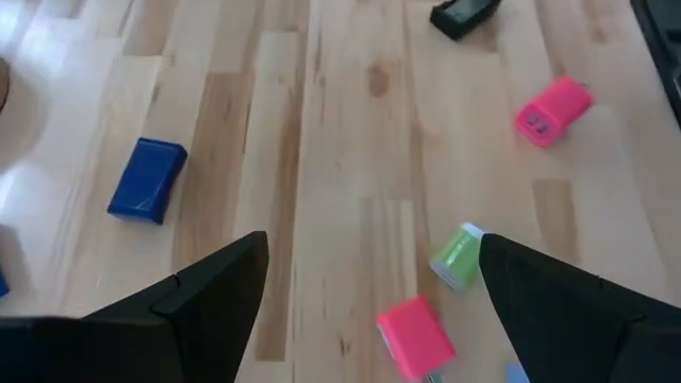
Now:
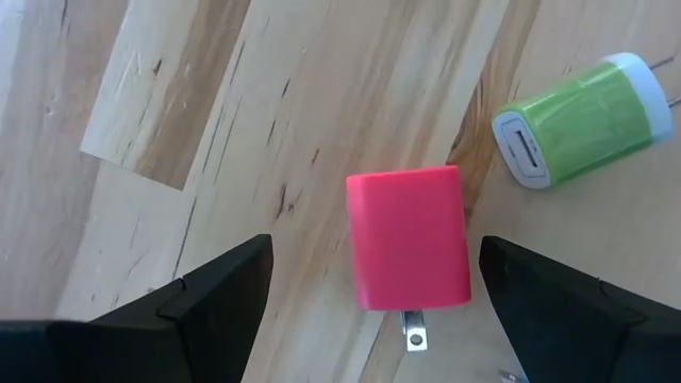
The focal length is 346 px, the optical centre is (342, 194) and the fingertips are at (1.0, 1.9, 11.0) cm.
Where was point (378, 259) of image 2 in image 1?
[407, 350]
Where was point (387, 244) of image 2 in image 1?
[408, 341]
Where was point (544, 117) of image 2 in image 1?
[450, 259]
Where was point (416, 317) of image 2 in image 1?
[437, 377]
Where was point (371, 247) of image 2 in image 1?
[402, 346]
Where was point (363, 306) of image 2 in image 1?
[409, 377]
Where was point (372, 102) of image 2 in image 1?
[370, 276]
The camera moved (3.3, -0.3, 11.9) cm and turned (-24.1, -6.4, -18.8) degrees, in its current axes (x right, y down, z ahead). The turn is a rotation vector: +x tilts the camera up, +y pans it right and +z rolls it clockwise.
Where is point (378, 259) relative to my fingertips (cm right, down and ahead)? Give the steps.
In image 1: (407, 350)
Lens distortion: too large to triangulate
Estimated depth: about 9.4 cm
Right of the camera = (x - centre x) * depth / focal length = (378 - 342) * 9.4 / 346 = 1.0 cm
Down from the camera = (y - centre y) * depth / focal length = (259 - 194) * 9.4 / 346 = 1.8 cm
Offset = (right, down, depth) - fingertips = (1.0, 1.8, 9.4) - (1.0, 1.9, 11.0) = (0.0, -0.1, -1.6) cm
Is that point where the fingertips would close? yes
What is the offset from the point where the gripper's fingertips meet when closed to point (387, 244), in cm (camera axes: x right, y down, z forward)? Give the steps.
In image 1: (408, 341)
Lens distortion: small, but there's too little parallax to triangulate reliably
Estimated depth: about 9.3 cm
Right of the camera = (x - centre x) * depth / focal length = (387 - 342) * 9.3 / 346 = 1.2 cm
Down from the camera = (y - centre y) * depth / focal length = (244 - 194) * 9.3 / 346 = 1.3 cm
Offset = (right, down, depth) - fingertips = (1.2, 1.3, 9.3) - (1.0, 1.9, 11.0) = (0.2, -0.6, -1.7) cm
Is that point where the fingertips would close? maybe
